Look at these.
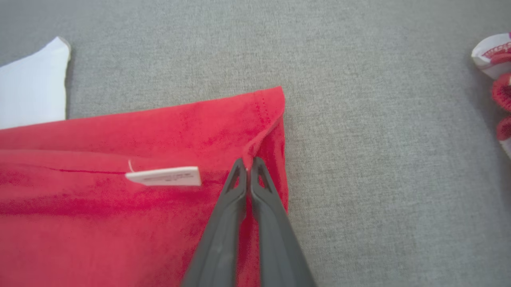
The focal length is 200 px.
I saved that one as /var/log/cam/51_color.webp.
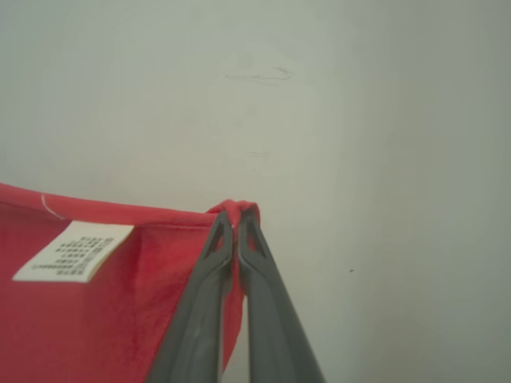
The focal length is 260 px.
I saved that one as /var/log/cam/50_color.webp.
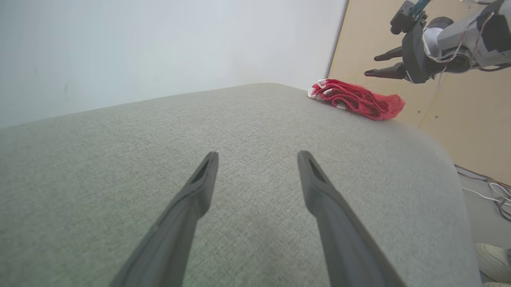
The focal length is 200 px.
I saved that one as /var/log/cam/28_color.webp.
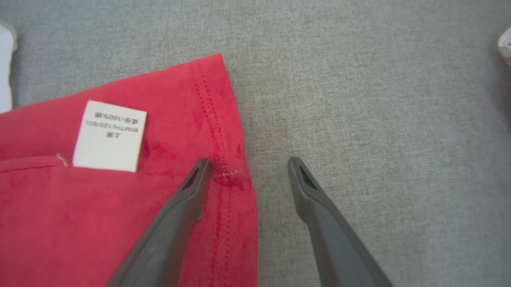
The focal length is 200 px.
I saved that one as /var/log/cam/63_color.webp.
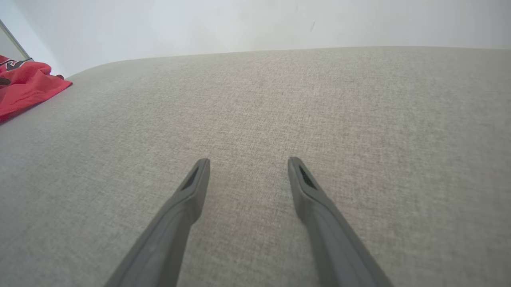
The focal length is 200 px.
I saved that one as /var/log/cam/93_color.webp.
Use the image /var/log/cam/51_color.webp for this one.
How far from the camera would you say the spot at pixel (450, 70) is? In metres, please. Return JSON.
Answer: {"value_m": 0.127}
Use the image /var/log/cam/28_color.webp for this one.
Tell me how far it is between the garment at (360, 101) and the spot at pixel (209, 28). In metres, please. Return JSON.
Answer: {"value_m": 0.451}
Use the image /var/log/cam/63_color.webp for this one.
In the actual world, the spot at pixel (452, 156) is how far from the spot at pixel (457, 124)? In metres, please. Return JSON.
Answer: {"value_m": 0.018}
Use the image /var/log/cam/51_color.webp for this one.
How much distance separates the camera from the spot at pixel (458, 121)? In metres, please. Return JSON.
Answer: {"value_m": 0.117}
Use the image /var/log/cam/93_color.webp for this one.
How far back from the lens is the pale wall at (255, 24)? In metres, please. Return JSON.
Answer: {"value_m": 0.453}
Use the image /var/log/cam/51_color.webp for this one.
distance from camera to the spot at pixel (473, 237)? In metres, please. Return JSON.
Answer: {"value_m": 0.102}
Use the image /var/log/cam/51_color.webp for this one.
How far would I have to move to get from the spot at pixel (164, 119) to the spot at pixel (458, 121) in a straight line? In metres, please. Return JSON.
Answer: {"value_m": 0.187}
